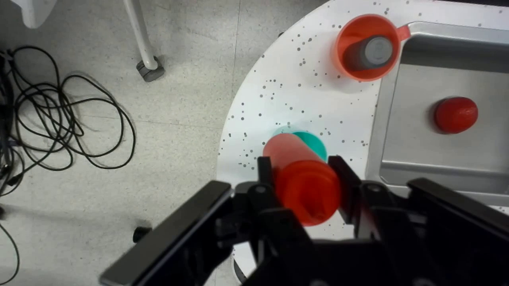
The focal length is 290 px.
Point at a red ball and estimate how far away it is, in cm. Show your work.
Position in the image: (456, 109)
Endpoints: (456, 97), (456, 133)
Span in the image = 133 - 97 = 36 px
Actual span ≈ 4.4 cm
Distance = focal length * actual span / span in the image = 290 * 4.4 / 36 = 35.4 cm
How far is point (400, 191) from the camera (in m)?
0.327
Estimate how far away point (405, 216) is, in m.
0.100
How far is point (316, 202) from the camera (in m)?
0.144
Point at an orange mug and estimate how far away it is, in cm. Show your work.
Position in the image: (370, 25)
Endpoints: (339, 32), (396, 61)
Span in the image = sqrt((396 - 339)^2 + (61 - 32)^2) = 64 px
Actual span ≈ 5.6 cm
Distance = focal length * actual span / span in the image = 290 * 5.6 / 64 = 25.4 cm
